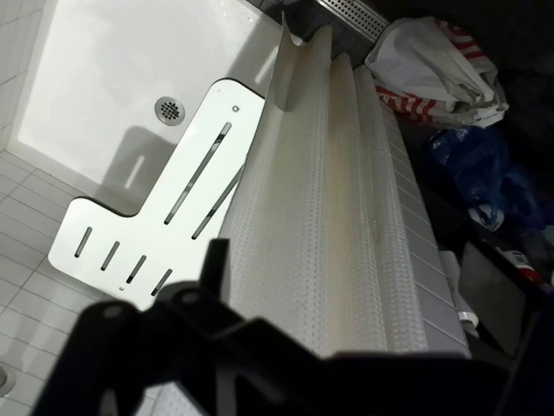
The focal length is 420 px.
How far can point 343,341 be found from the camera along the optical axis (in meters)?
0.508

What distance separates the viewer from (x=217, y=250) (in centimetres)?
14.1

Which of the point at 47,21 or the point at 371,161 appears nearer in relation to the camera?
the point at 371,161

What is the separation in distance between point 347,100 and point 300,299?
0.783 m

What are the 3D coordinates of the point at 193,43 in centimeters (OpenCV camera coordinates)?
(-28.4, -55.7, 142.5)

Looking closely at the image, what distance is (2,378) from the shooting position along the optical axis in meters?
1.079

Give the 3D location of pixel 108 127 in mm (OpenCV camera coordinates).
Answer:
(-654, -311, 1634)

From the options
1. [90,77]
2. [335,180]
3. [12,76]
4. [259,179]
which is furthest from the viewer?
[90,77]

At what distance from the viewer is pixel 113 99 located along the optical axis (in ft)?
5.116

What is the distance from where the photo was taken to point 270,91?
841mm

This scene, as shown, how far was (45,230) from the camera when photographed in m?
1.500

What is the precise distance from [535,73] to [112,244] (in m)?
1.463

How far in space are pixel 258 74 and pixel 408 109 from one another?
1.701ft

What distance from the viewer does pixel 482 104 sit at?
1.119 metres

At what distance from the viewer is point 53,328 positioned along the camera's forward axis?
1292 mm

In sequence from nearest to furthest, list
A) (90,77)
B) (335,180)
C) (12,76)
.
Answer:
(335,180)
(12,76)
(90,77)

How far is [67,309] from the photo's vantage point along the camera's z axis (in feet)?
4.450

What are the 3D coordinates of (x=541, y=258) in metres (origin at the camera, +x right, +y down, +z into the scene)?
(0.910, 0.174, 1.477)

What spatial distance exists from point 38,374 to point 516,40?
1762mm

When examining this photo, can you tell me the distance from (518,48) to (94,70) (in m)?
1.429

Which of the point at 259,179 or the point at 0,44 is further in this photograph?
the point at 0,44

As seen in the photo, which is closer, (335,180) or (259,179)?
(259,179)

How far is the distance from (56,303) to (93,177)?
24.09 inches
